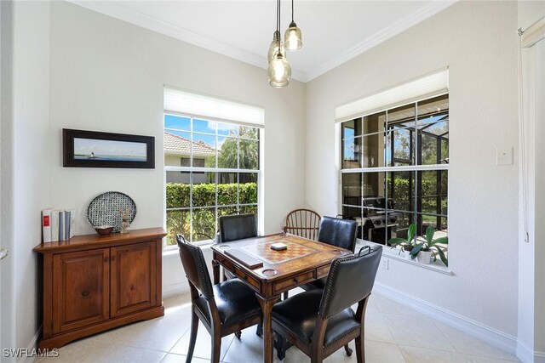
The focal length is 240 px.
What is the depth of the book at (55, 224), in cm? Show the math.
Opposite edges: (55, 209), (54, 242)
True size ≈ 27.6 cm
Apparent size = sqrt((55 - 54)^2 + (242 - 209)^2) = 33 px
Depth = focal length * true size / apparent size = 240 * 27.6 / 33 = 200.7 cm
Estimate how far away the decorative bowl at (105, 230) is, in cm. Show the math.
Opposite edges: (94, 229), (114, 227)
True size ≈ 18.1 cm
Apparent size = sqrt((114 - 94)^2 + (229 - 227)^2) = 20 px
Depth = focal length * true size / apparent size = 240 * 18.1 / 20 = 217.2 cm
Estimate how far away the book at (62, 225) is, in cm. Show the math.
Opposite edges: (61, 210), (62, 241)
True size ≈ 26.6 cm
Apparent size = sqrt((62 - 61)^2 + (241 - 210)^2) = 31 px
Depth = focal length * true size / apparent size = 240 * 26.6 / 31 = 205.9 cm
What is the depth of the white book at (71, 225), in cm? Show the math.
Opposite edges: (70, 209), (71, 238)
True size ≈ 26.8 cm
Apparent size = sqrt((71 - 70)^2 + (238 - 209)^2) = 29 px
Depth = focal length * true size / apparent size = 240 * 26.8 / 29 = 221.8 cm
